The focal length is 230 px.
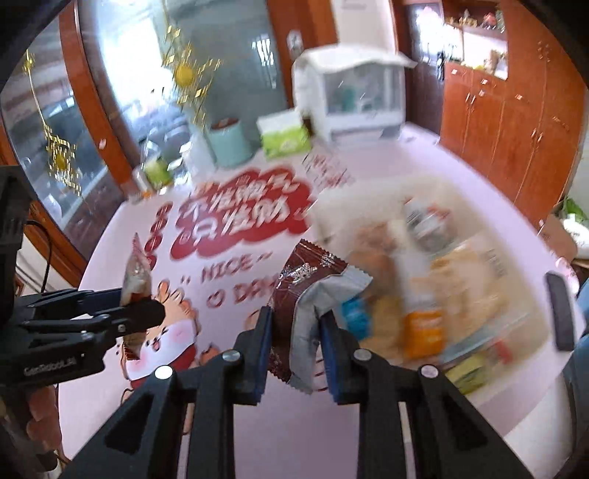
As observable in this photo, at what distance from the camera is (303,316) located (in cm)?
10.0

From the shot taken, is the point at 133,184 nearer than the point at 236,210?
No

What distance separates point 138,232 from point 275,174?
40.1 cm

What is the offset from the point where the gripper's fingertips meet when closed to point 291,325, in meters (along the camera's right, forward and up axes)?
(-0.003, -0.029, 0.003)

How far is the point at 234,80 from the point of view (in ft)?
1.702

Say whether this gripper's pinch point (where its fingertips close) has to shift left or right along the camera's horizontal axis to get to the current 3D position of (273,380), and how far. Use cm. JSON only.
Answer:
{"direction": "left", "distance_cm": 2.7}

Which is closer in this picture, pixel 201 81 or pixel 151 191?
pixel 201 81

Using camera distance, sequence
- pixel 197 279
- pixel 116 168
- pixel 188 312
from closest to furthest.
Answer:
pixel 188 312 → pixel 197 279 → pixel 116 168

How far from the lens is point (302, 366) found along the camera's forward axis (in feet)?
0.322

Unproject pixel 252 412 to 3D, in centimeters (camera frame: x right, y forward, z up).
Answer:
(-5.1, 21.4, -18.7)

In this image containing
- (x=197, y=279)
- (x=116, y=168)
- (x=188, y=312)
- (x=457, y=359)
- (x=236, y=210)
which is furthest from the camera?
(x=116, y=168)

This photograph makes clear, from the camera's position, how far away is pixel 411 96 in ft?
7.411

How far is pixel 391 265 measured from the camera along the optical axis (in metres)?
0.243

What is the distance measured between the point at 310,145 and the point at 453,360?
2.101 feet

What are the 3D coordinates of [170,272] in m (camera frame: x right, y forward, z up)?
(-0.239, 0.383, -0.035)

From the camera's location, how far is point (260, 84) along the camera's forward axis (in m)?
0.553

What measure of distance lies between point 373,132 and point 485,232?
0.441 m

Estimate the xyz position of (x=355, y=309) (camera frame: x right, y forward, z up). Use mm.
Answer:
(66, 236, -61)

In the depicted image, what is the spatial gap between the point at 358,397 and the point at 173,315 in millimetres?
342

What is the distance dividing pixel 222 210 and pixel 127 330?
407 millimetres

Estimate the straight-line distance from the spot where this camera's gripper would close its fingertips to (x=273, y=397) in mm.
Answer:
164

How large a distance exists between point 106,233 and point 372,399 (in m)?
0.834

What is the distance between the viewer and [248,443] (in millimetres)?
187

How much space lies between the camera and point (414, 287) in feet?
0.706

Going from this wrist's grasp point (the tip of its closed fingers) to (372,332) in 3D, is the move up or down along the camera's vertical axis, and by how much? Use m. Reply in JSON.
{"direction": "down", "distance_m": 0.050}

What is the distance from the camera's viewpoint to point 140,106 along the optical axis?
1.564 ft

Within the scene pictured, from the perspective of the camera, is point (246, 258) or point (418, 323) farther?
point (246, 258)
